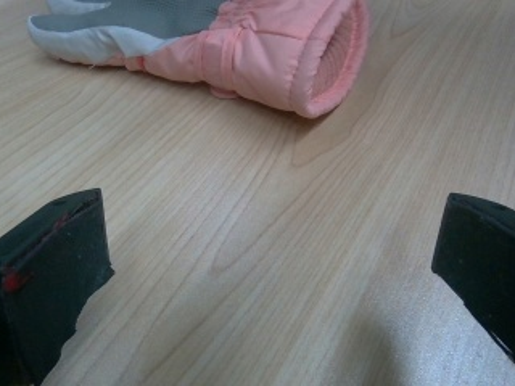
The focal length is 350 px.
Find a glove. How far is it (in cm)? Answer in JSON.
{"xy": [274, 50], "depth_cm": 15.2}
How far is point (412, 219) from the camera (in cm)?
13.5
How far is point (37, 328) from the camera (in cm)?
6.4
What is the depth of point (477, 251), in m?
0.077
